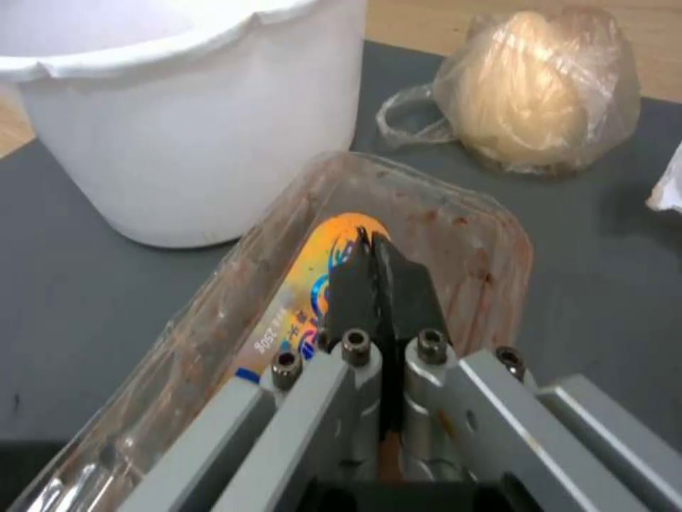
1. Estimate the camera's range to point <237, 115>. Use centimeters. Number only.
14.1
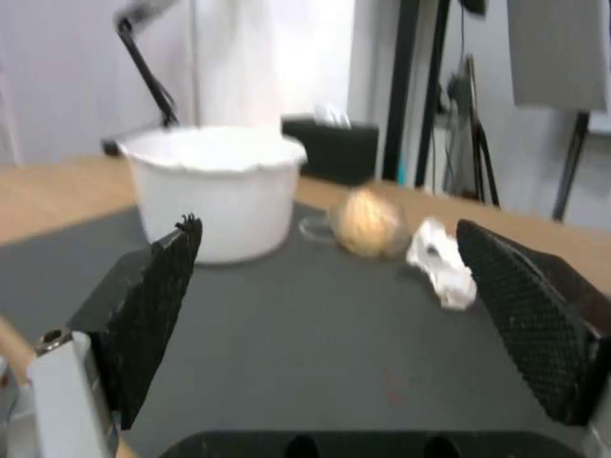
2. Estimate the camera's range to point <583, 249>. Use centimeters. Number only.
48.1
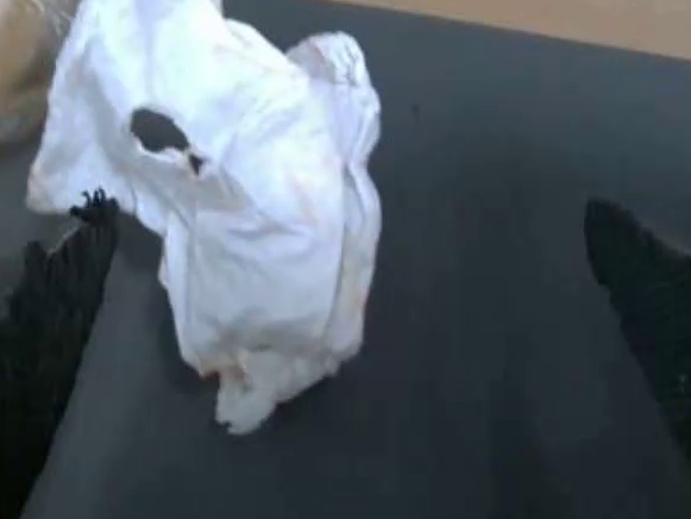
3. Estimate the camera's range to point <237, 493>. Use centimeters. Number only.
11.6
